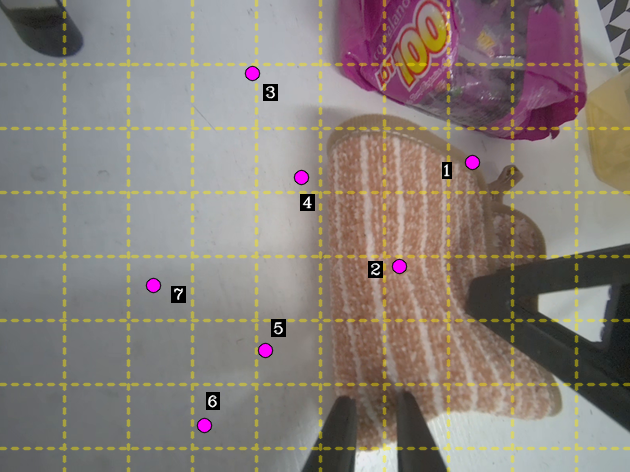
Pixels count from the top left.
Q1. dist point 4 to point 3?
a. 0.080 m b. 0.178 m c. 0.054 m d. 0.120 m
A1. c. 0.054 m

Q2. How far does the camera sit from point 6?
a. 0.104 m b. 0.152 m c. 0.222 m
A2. a. 0.104 m

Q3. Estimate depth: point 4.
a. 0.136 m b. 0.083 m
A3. a. 0.136 m

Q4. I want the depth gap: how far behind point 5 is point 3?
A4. 0.022 m.

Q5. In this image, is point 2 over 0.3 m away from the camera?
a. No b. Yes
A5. a. No

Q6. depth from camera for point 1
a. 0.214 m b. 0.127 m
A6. b. 0.127 m

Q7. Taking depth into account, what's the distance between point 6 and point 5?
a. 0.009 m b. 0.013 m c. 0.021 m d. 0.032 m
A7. d. 0.032 m

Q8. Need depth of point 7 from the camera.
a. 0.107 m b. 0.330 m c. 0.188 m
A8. a. 0.107 m

